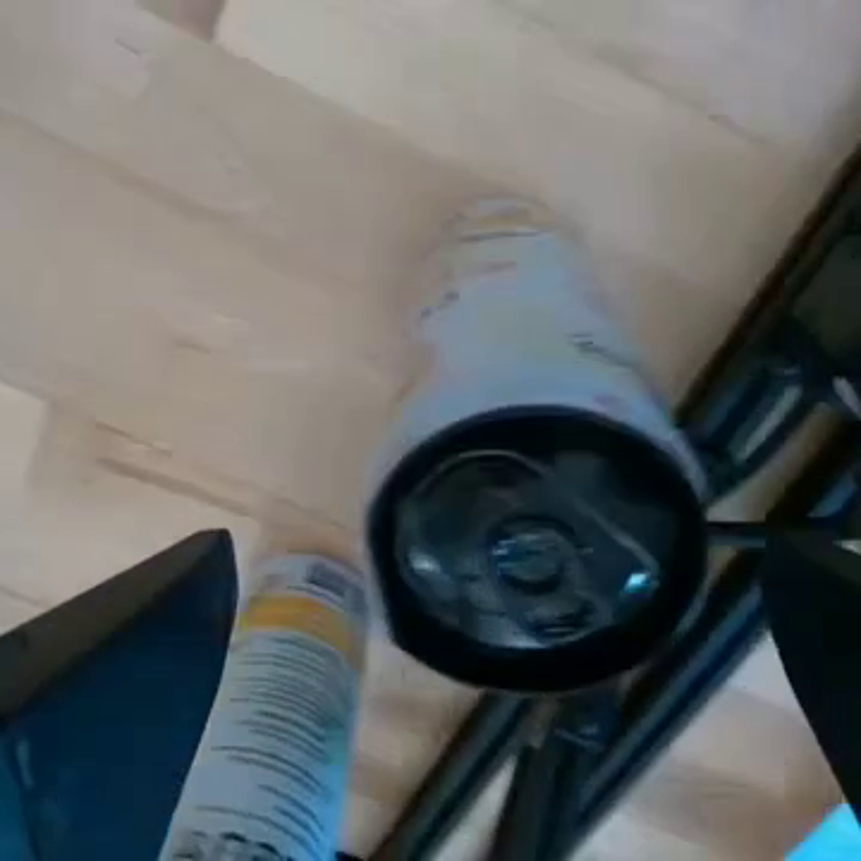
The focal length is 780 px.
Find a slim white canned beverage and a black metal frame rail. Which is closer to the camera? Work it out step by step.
Slim white canned beverage: at (527, 489), depth ≈ 11.2 cm
Black metal frame rail: at (682, 678), depth ≈ 30.0 cm
Depths: 11.2 < 30.0
Closer: slim white canned beverage
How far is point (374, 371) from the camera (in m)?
0.274
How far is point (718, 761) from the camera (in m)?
0.344
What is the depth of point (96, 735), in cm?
6.8
